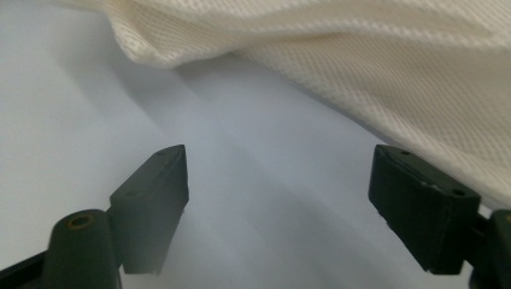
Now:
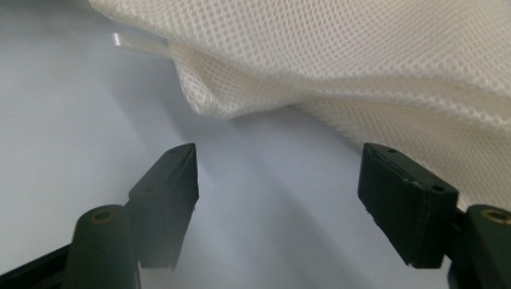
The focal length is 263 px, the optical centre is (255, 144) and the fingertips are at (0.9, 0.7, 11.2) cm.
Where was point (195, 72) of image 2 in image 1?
[128, 22]
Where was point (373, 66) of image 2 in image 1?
out of view
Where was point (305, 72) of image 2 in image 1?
[236, 11]
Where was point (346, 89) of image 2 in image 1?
[278, 25]
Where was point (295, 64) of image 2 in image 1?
[225, 4]
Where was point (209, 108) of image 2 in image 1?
[144, 55]
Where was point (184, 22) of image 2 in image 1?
out of view
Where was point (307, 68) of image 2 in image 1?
[238, 6]
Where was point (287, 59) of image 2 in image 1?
[216, 0]
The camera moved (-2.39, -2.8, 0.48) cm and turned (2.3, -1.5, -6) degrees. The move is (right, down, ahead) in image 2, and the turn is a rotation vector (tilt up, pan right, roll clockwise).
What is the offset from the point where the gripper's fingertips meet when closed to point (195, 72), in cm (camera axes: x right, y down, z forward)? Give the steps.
Match in image 1: (128, 22)
Lens distortion: small
Corrected for the turn = (128, 22) rotated by (-2.3, 1.5, 6) degrees = (151, 24)
Parallax in y = 24 - 72 = -48 px
Pixels from centre = 24 - 144 = -120 px
Depth = (focal length * move down - pixels from centre * move ahead) / parallax = (263 * (-2.8) - (-120) * 0.48) / (-48) = (-736.4 - (-57.6)) / (-48) = -678.8 / (-48) = 14.1 cm
Right of the camera = (x - centre x) * depth / focal length = (195 - 255) * 14.1 / 263 = -3.2 cm
Down from the camera = (y - centre y) * depth / focal length = (72 - 144) * 14.1 / 263 = -3.9 cm
From the fingertips = (right, down, depth) - fingertips = (-3.2, -3.9, 14.1) - (0.9, 0.7, 11.2) = (-4.1, -4.6, 2.9) cm
If I closed now, would that point be between the fingertips? no
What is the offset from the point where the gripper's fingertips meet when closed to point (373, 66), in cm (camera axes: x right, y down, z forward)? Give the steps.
Match in image 1: out of view, so can't triangulate
Depth by eye ~ 12.7 cm
Right of the camera = (x - centre x) * depth / focal length = (373 - 255) * 12.7 / 263 = 5.7 cm
Down from the camera = (y - centre y) * depth / focal length = (66 - 144) * 12.7 / 263 = -3.8 cm
From the fingertips = (right, down, depth) - fingertips = (5.7, -3.8, 12.7) - (0.9, 0.7, 11.2) = (4.8, -4.5, 1.5) cm
If I closed now, would that point be between the fingertips? no
